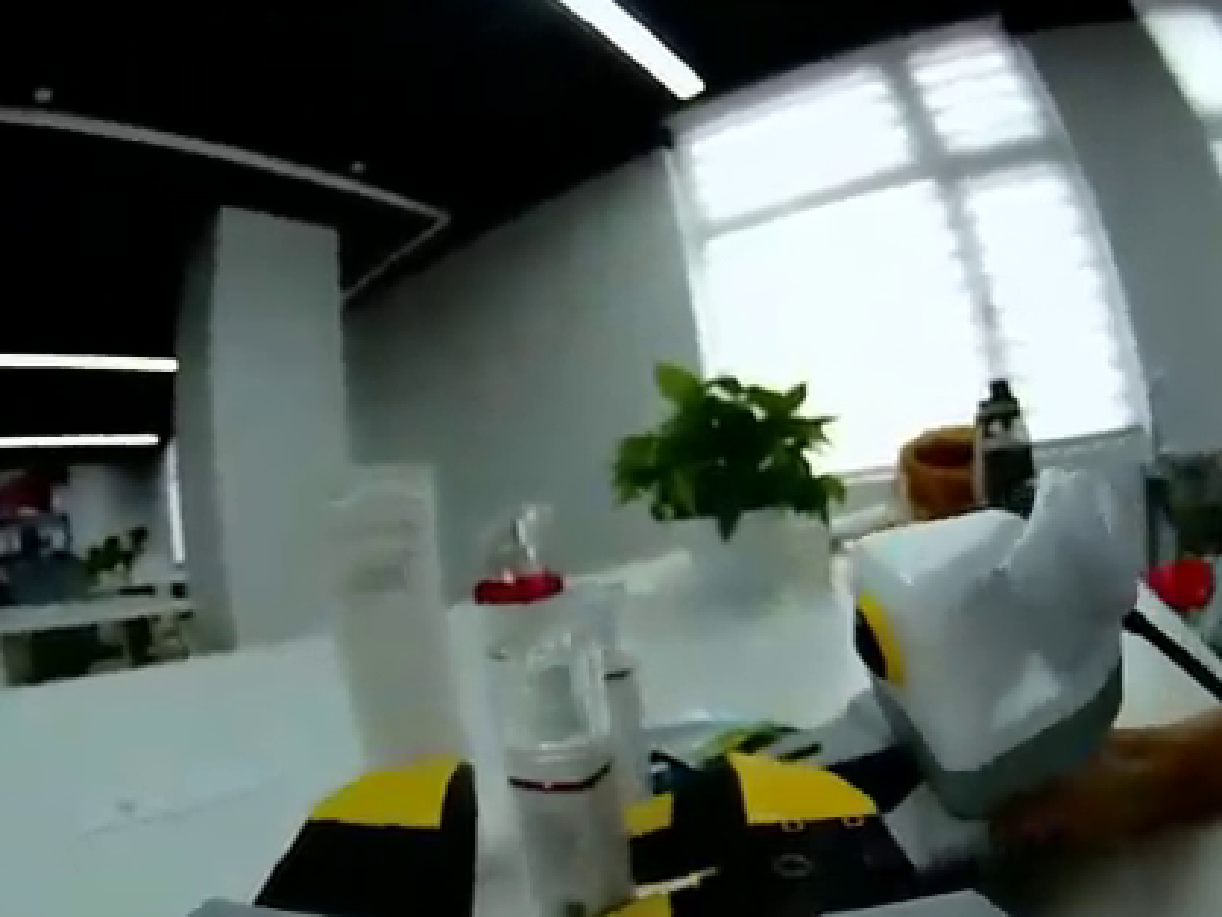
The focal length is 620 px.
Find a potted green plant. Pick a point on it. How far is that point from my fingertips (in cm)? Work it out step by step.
Where the fingertips would meet: pixel (567, 718), depth ≈ 12.4 cm
Potted green plant: pixel (728, 464), depth ≈ 88.4 cm
Ahead = object depth - fingertip depth = 88.4 - 12.4 = 76.0 cm
Right of the fingertips ≈ 21.8 cm
Down from the fingertips ≈ -7.2 cm
Total distance = √(ahead² + right² + down²) = √(76.0² + 21.8² + (-7.2)²) = 79.4 cm
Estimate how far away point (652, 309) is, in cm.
257.2
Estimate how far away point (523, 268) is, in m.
2.997
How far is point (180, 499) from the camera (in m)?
2.642
